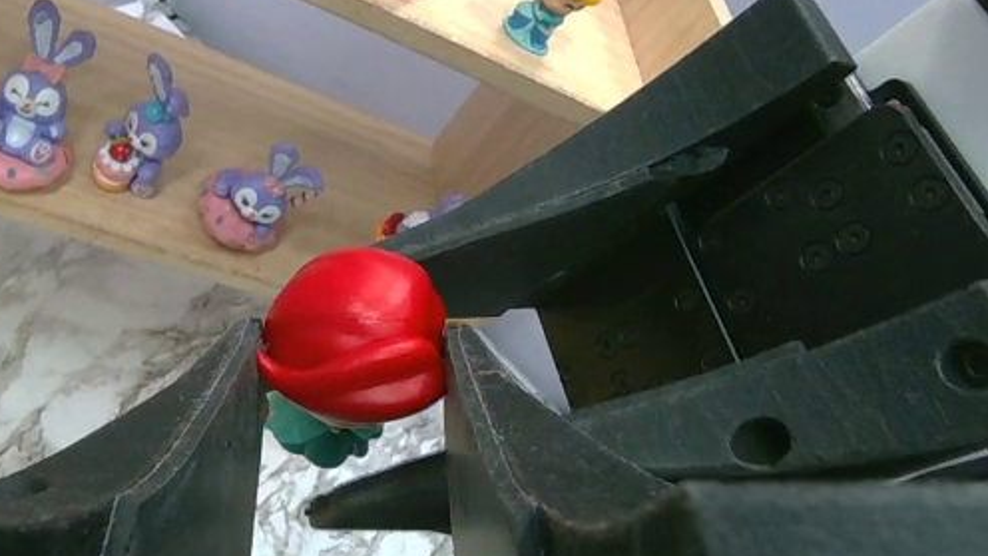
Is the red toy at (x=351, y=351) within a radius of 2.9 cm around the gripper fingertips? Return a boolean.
True

